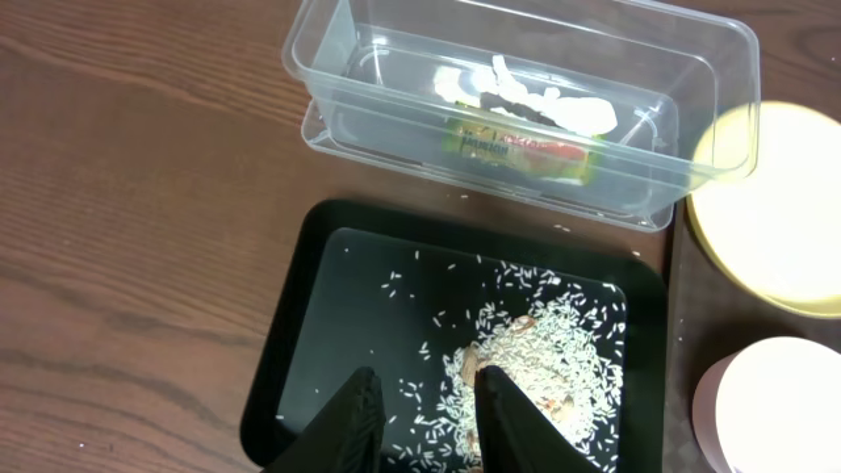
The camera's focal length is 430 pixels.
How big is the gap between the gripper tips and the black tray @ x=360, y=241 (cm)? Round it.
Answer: 26 centimeters.
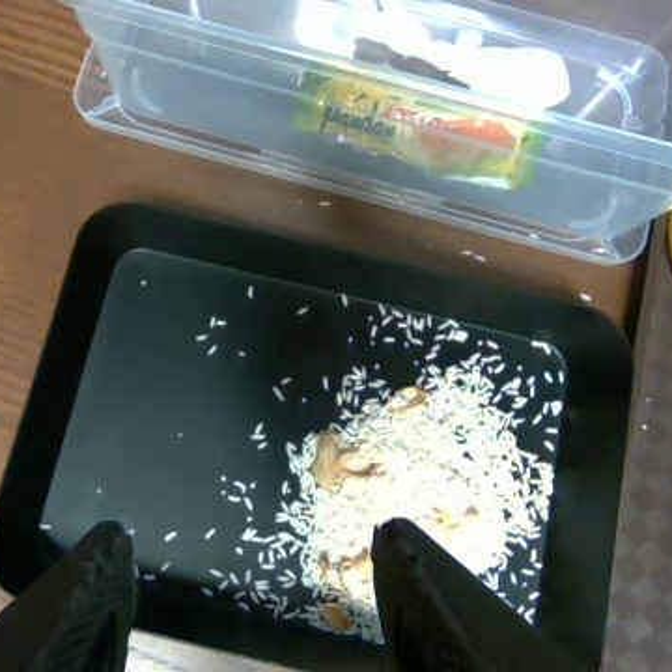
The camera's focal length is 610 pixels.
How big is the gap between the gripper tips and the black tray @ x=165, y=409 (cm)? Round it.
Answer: 22 centimeters.
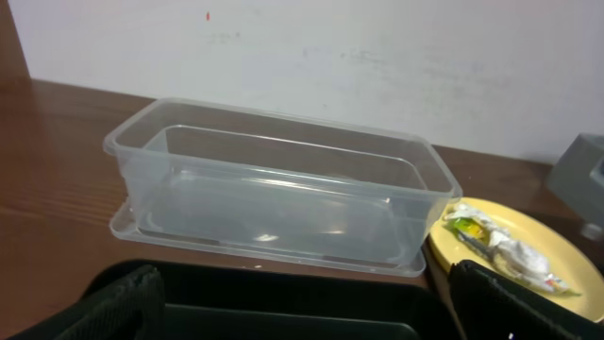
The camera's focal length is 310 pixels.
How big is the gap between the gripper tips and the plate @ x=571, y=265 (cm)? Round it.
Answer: 40 centimeters.
